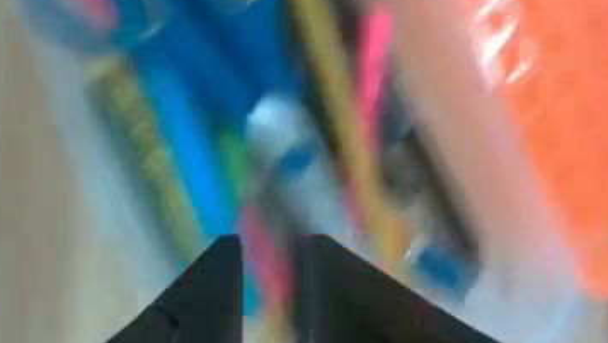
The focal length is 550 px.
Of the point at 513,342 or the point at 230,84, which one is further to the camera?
the point at 513,342

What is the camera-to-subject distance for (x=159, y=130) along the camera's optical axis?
0.186m

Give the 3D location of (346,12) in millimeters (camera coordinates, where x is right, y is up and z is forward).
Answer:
(14, 56, 198)

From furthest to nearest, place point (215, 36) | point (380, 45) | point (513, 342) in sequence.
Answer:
point (513, 342) > point (380, 45) > point (215, 36)

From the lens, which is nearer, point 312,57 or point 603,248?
point 312,57

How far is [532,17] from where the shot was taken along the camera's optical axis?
0.783 ft

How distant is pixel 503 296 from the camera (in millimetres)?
225

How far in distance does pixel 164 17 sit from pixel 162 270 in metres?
0.092

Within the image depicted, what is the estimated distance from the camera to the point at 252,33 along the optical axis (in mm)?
181

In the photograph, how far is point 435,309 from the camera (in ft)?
0.255

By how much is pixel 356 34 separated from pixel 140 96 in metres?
0.078

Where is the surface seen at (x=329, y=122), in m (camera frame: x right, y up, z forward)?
(0.008, 0.017, 0.193)

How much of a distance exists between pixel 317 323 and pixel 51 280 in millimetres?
137

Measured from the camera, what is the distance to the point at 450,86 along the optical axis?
0.754ft

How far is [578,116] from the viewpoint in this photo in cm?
24.1

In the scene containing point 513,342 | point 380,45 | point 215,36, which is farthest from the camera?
point 513,342

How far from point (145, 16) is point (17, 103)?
0.209 ft

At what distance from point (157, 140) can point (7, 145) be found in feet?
0.192

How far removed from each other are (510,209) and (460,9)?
0.268ft

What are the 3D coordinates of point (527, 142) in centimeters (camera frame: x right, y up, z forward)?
(8.8, 1.2, 23.7)

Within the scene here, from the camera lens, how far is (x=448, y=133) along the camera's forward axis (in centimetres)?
22.7

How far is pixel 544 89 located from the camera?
239mm

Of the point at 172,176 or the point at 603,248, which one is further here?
the point at 603,248
